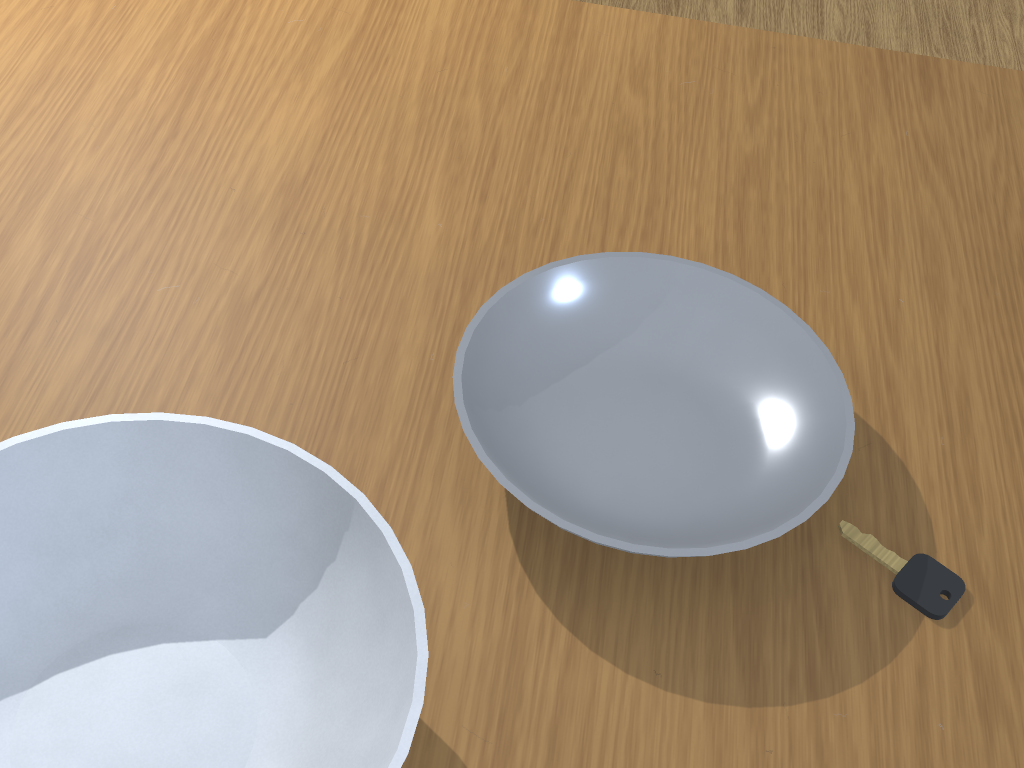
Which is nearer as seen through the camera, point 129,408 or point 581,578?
point 581,578

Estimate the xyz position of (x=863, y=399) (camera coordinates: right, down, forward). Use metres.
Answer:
(0.136, 0.006, 0.486)

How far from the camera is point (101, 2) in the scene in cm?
62.0

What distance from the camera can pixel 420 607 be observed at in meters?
0.353

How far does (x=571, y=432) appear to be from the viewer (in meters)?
0.457

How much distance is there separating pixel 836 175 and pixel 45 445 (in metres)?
0.369

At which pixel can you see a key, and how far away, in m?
[912,575], 0.429 m

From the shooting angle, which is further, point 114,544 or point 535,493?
point 535,493

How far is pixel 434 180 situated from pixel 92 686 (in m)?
0.268

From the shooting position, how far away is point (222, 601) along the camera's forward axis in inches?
15.57

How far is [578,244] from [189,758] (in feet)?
0.874

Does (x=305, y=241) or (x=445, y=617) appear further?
(x=305, y=241)

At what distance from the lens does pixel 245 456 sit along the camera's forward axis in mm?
392

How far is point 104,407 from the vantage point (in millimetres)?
451

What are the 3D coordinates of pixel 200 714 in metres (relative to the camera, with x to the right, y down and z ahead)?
(-0.092, 0.097, 0.372)

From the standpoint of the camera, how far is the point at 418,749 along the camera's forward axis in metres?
0.375

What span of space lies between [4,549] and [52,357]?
0.337 feet

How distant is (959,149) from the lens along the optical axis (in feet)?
1.973
